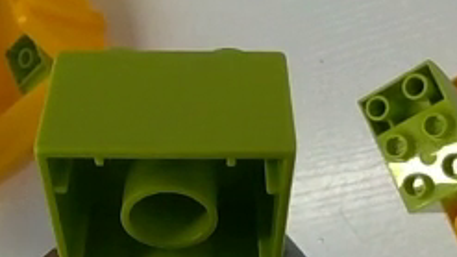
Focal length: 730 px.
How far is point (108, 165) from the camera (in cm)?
10.7
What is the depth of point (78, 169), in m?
0.103
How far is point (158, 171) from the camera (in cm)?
9.8
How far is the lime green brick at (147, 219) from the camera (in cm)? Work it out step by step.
Physical span ≈ 3.2 cm
Opposite edges: (52, 219), (285, 219)
Apparent span = 285 - 52 = 233 px
Distance = focal length × physical span / apparent span = 730 × 3.2 / 233 = 10.0 cm
